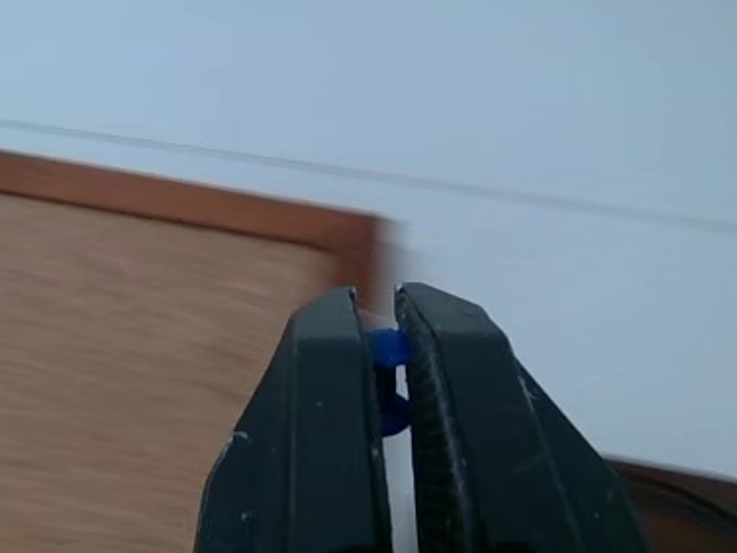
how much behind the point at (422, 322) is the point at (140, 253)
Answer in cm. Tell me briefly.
The point at (140, 253) is farther by 12.4 centimetres.

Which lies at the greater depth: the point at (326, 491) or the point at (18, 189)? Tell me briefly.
That would be the point at (18, 189).

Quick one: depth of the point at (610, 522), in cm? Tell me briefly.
6.4 centimetres from the camera.

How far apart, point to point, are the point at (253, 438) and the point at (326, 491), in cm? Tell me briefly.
It comes to 1.0 centimetres.

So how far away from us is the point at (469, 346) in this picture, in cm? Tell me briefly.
Estimated at 7.9 centimetres.

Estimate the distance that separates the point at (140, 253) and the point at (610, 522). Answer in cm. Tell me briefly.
Approximately 16.9 centimetres.

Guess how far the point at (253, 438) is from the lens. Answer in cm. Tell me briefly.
The camera is 7.1 centimetres from the point at (253, 438).

